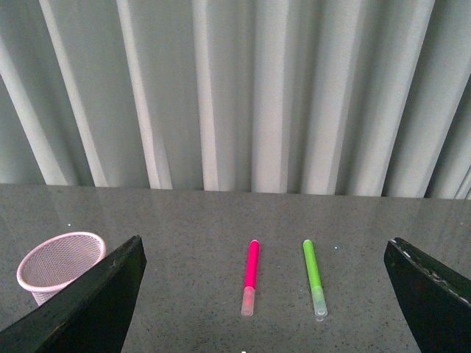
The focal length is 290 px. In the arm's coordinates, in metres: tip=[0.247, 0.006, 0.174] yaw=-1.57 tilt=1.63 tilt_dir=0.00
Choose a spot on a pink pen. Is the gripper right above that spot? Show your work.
Pink pen: at (250, 276)
Where the gripper would land: below the picture
Error right in the picture ≈ 0.006 m
Error up in the picture ≈ 0.234 m
Picture right, in the arm's axes = (cos(yaw), sin(yaw)) = (cos(-1.57), sin(-1.57)) = (0.001, -1.000)
Picture up, in the arm's axes = (-sin(yaw), cos(yaw)) = (1.000, 0.001)
Move = error right × picture right + error up × picture up = 0.006 × (0.001, -1.000) + 0.234 × (1.000, 0.001) = (0.234, -0.006) m
Goal = tip + move = (0.247, 0.006) + (0.234, -0.006) = (0.481, 0.000) m
Distance to move = √(0.234² + (-0.006)²) = 0.234 m
Lined up (within 0.02 m)? 0.234 ≥ 0.02, so no
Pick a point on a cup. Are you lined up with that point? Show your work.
Cup: at (59, 265)
Where the gripper would land: below the picture
Error right in the picture ≈ -0.231 m
Error up in the picture ≈ 0.193 m
Picture right, in the arm's axes = (cos(yaw), sin(yaw)) = (cos(-1.57), sin(-1.57)) = (0.001, -1.000)
Picture up, in the arm's axes = (-sin(yaw), cos(yaw)) = (1.000, 0.001)
Move = error right × picture right + error up × picture up = -0.231 × (0.001, -1.000) + 0.193 × (1.000, 0.001) = (0.193, 0.231) m
Goal = tip + move = (0.247, 0.006) + (0.193, 0.231) = (0.440, 0.237) m
Distance to move = √(0.193² + 0.231²) = 0.301 m
Lined up (within 0.02 m)? 0.301 ≥ 0.02, so no
